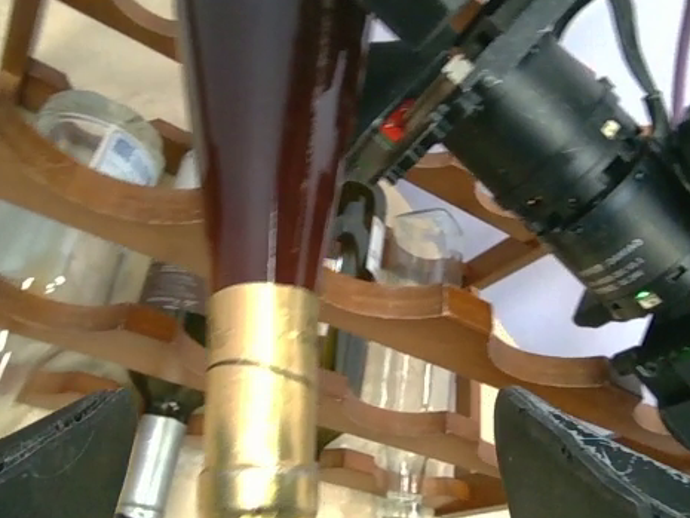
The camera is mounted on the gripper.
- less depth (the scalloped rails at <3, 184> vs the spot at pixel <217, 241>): the spot at pixel <217, 241>
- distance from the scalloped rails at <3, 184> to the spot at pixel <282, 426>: 121mm
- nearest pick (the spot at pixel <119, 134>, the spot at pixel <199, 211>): the spot at pixel <199, 211>
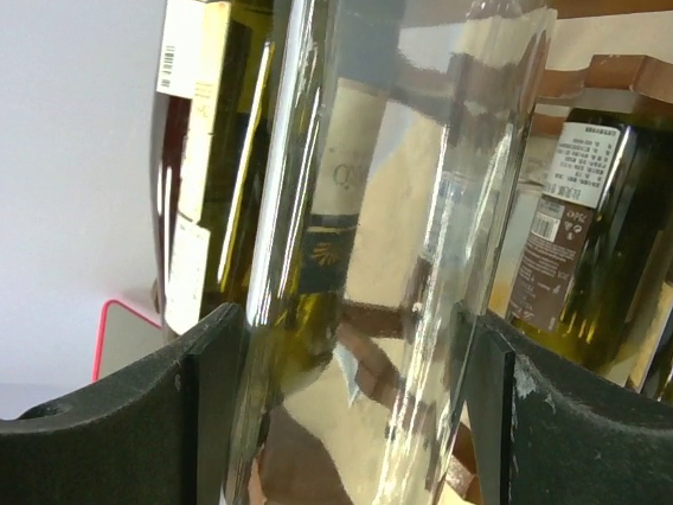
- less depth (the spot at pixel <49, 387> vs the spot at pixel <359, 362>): the spot at pixel <359, 362>
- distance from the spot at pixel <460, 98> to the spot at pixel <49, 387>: 1069mm
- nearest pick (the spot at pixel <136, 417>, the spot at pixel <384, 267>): the spot at pixel <136, 417>
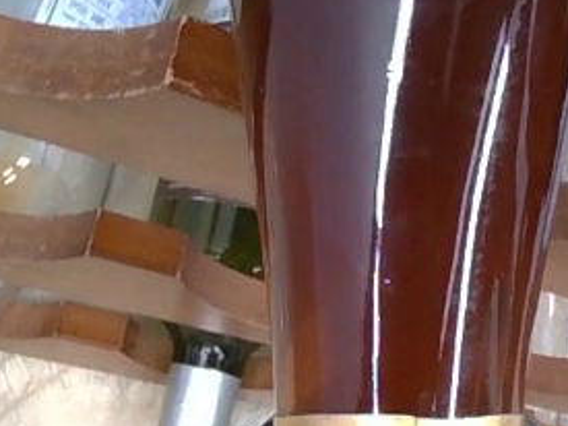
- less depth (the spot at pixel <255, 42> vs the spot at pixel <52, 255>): the spot at pixel <255, 42>
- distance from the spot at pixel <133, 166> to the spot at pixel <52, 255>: 86mm
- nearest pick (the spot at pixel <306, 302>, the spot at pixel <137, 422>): the spot at pixel <306, 302>
